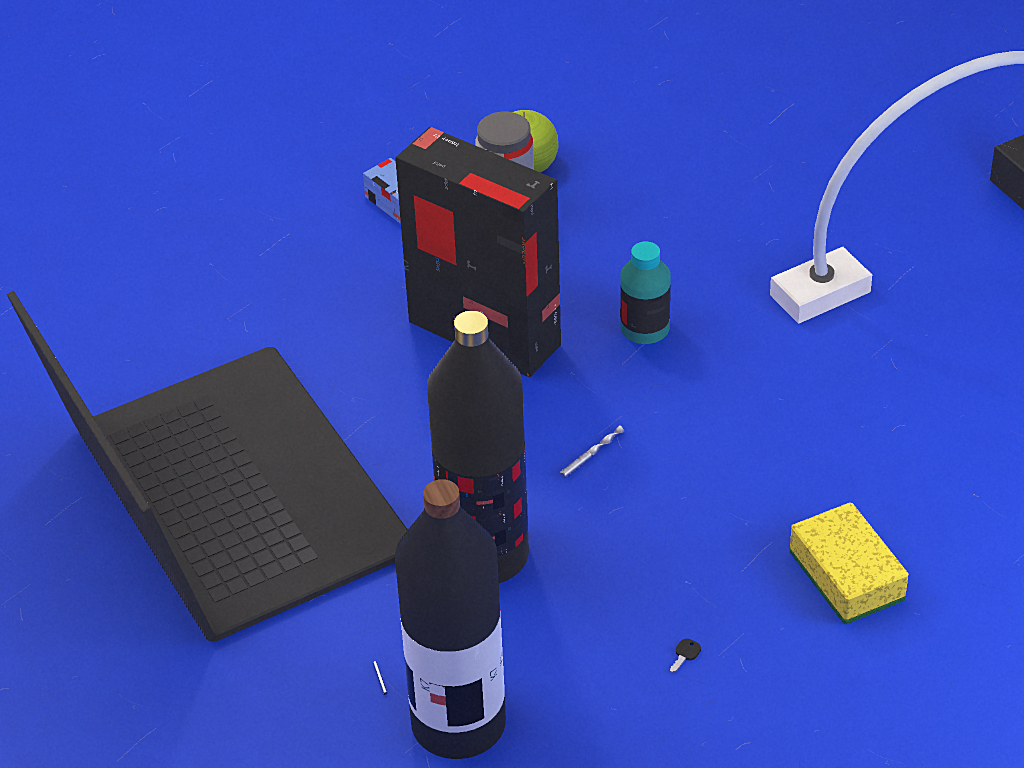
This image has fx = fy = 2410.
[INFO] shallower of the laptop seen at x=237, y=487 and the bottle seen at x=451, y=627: the bottle
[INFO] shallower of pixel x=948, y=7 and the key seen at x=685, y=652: the key seen at x=685, y=652
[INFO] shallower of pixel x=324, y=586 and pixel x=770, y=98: pixel x=324, y=586
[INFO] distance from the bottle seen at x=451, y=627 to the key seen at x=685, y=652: 0.30 m
